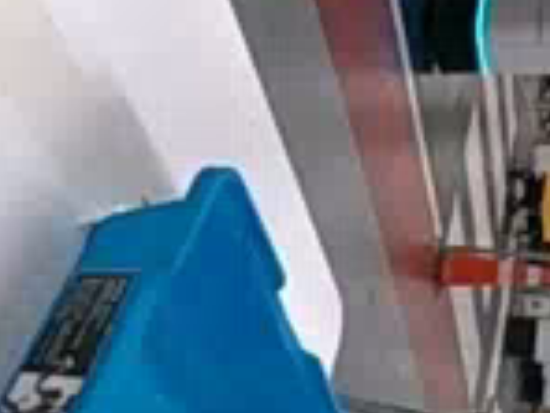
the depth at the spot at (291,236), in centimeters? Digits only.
70.3
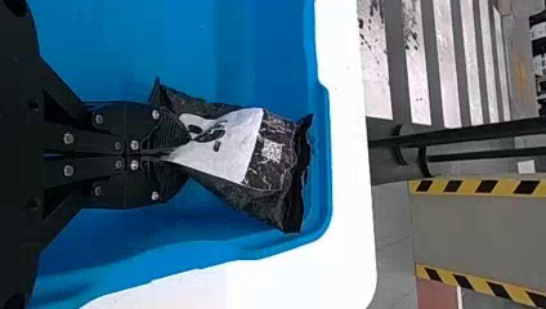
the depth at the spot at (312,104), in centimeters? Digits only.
22.4
